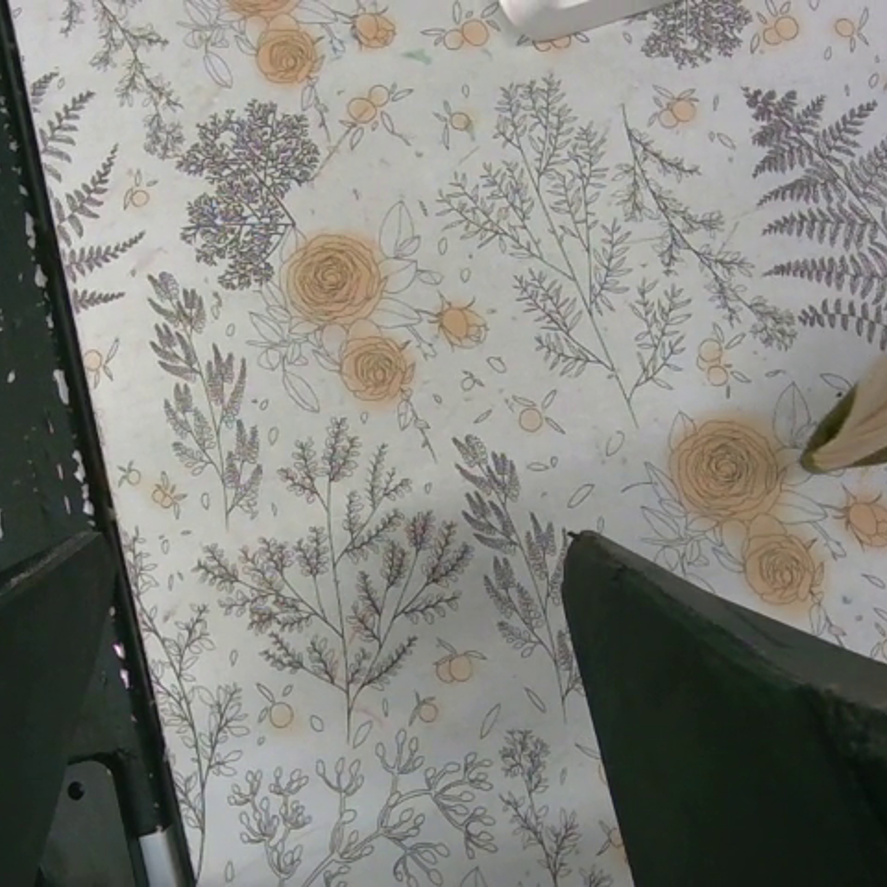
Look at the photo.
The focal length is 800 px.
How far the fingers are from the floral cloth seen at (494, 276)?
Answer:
20.9 cm.
